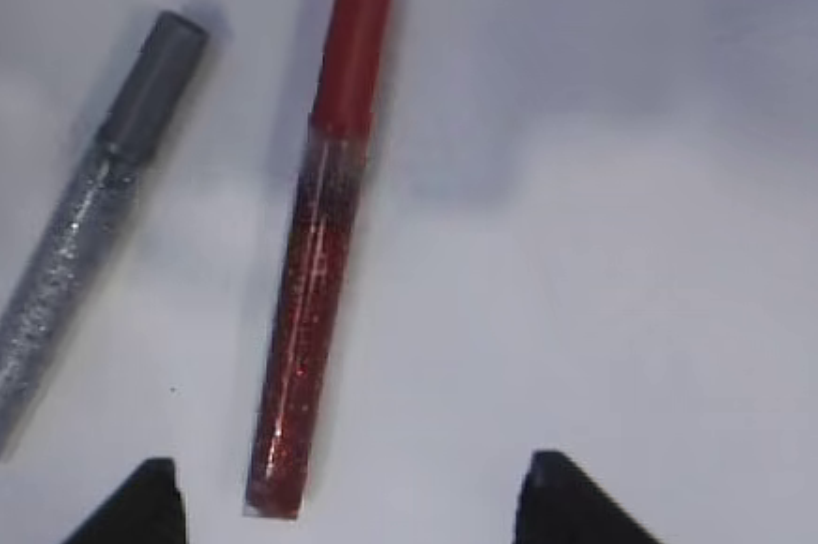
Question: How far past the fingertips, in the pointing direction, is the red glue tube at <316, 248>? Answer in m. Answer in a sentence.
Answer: Only counting the approach direction, the red glue tube at <316, 248> is forward of the fingertip plane by 0.092 m.

